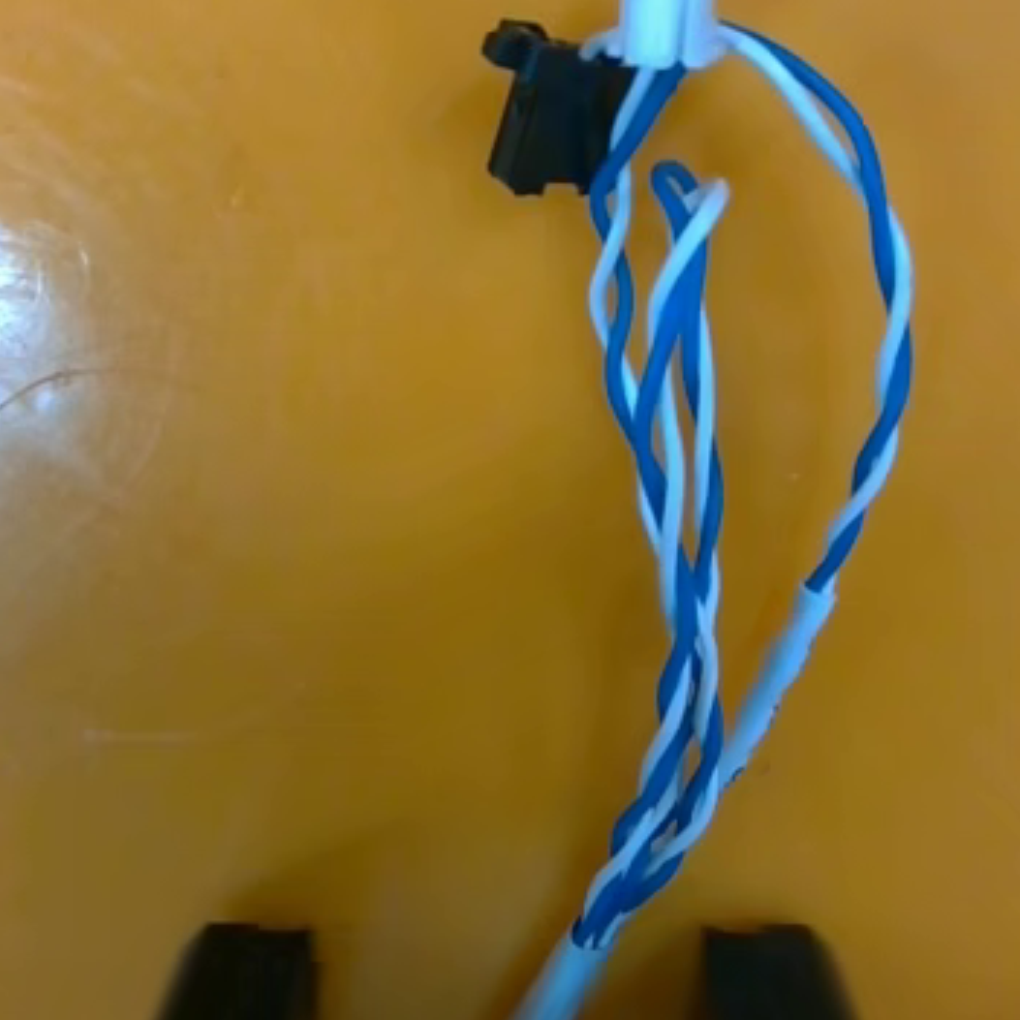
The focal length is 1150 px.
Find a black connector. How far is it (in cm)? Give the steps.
Pixel: (553, 117)
Edge pixels: (514, 192), (564, 43)
Apparent span = sqrt((564 - 514)**2 + (192 - 43)**2) = 157 px
True span ~ 1.0 cm
Distance from the camera = focal length * true span / apparent span = 1150 * 1.0 / 157 = 7.3 cm
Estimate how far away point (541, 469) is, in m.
0.09
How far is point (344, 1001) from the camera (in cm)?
10.4
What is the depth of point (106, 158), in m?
0.08
